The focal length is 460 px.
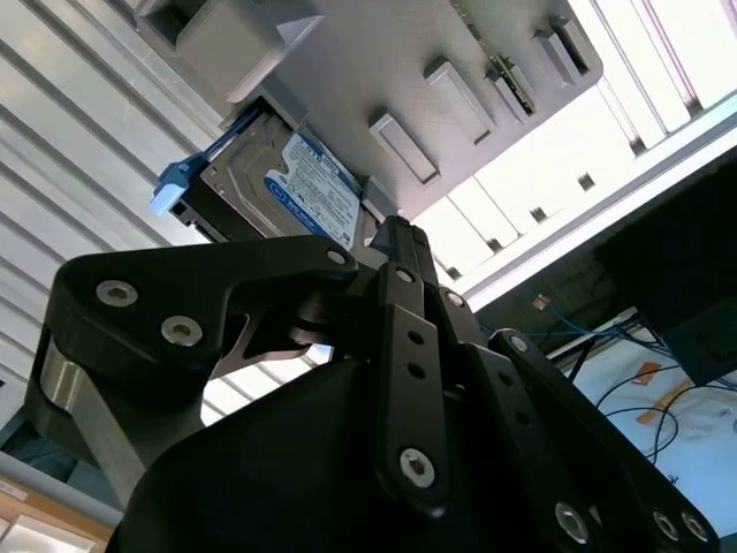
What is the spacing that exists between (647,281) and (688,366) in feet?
0.700

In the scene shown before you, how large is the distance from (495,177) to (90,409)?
30.4cm

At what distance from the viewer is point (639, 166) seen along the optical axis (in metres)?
0.321

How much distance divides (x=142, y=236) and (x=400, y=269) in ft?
1.001

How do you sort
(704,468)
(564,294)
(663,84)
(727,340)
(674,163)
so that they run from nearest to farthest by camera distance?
(663,84)
(674,163)
(727,340)
(564,294)
(704,468)

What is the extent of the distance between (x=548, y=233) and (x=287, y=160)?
0.215m

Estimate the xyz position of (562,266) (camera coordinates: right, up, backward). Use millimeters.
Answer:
(562, 21, -1308)

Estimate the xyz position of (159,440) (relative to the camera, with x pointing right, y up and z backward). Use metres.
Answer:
(-0.032, -0.026, -0.071)

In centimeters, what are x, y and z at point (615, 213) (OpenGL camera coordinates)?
(18.6, 4.5, -34.0)

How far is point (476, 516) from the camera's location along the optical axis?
68 millimetres

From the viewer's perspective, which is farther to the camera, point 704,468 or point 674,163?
point 704,468

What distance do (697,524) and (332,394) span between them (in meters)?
0.069

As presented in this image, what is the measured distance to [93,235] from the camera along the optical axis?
14.30 inches

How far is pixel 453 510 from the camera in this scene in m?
0.067

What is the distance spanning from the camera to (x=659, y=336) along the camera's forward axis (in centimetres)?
100.7

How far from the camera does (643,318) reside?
3.461 feet

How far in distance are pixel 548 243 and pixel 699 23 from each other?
164mm

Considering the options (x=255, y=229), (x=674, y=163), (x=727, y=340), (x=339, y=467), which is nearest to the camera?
(x=339, y=467)

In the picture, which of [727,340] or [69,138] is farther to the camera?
[727,340]

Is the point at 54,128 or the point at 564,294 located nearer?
the point at 54,128

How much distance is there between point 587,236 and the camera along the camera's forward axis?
350mm

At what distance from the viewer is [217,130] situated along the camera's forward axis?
31.7 cm

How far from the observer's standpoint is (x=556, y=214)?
34.4cm
